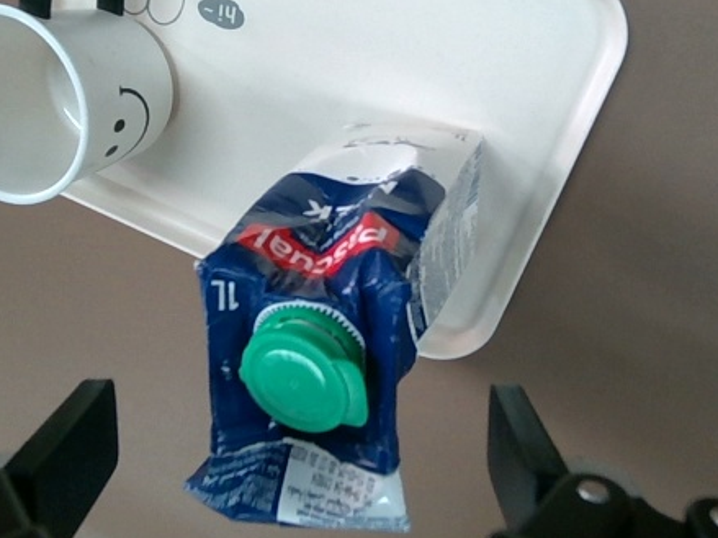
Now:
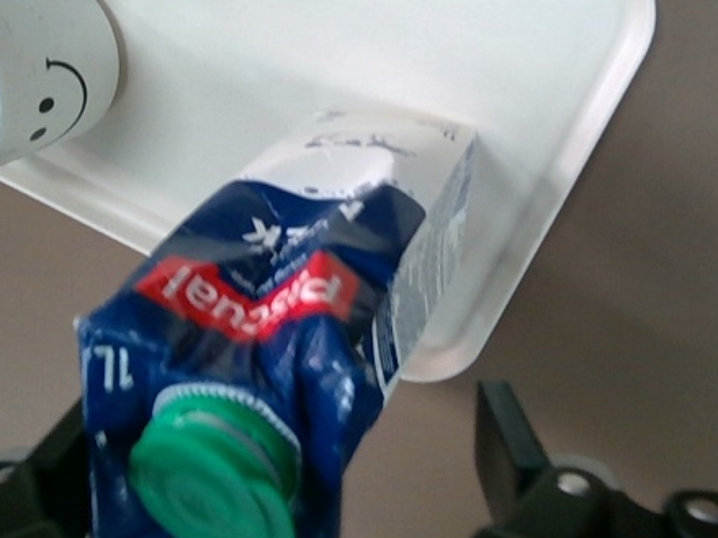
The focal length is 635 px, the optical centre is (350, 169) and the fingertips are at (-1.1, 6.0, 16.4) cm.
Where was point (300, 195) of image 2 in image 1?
[343, 182]
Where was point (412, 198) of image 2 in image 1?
[435, 180]
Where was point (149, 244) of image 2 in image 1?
[200, 248]
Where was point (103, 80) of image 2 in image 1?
[161, 106]
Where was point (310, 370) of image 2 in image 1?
[370, 287]
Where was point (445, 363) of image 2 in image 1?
[464, 342]
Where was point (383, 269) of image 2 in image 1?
[416, 226]
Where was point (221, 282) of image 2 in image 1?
[293, 240]
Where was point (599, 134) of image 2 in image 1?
[587, 131]
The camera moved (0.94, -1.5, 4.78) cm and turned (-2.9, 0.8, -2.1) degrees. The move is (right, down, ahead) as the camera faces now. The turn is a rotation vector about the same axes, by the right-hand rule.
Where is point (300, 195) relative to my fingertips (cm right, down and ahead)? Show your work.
Same point in image 1: (343, 182)
Lens distortion: small
With the camera's turn undone = (343, 182) rotated by (2.9, -0.8, 2.1) degrees = (334, 149)
Shift in y = 149 - 195 = -46 px
Pixels from centre = 149 - 169 = -20 px
Depth = (focal length · move down - pixels from centre · move ahead) / shift = (635 · (-1.5) - (-20) · 4.78) / (-46) = (-952.5 - (-95.6)) / (-46) = -856.9 / (-46) = 18.6 cm
Right of the camera = (x - centre x) · depth / focal length = (300 - 350) · 18.6 / 635 = -1.5 cm
Down from the camera = (y - centre y) · depth / focal length = (195 - 169) · 18.6 / 635 = 0.8 cm
From the fingertips = (right, down, depth) - fingertips = (-1.5, 0.8, 18.6) - (-1.1, 6.0, 16.4) = (-0.4, -5.2, 2.2) cm
Is that point where the fingertips would close? no
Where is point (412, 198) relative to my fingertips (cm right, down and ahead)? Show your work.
Same point in image 1: (435, 180)
Lens distortion: small
With the camera's turn undone = (435, 180) rotated by (2.9, -0.8, 2.1) degrees = (426, 151)
Shift in y = 151 - 198 = -47 px
Pixels from centre = 151 - 169 = -18 px
Depth = (focal length · move down - pixels from centre · move ahead) / shift = (635 · (-1.5) - (-18) · 4.78) / (-47) = (-952.5 - (-86.04)) / (-47) = -866.46 / (-47) = 18.4 cm
Right of the camera = (x - centre x) · depth / focal length = (412 - 350) · 18.4 / 635 = 1.8 cm
Down from the camera = (y - centre y) · depth / focal length = (198 - 169) · 18.4 / 635 = 0.8 cm
From the fingertips = (right, down, depth) - fingertips = (1.8, 0.8, 18.4) - (-1.1, 6.0, 16.4) = (2.9, -5.2, 2.0) cm
Is that point where the fingertips would close? no
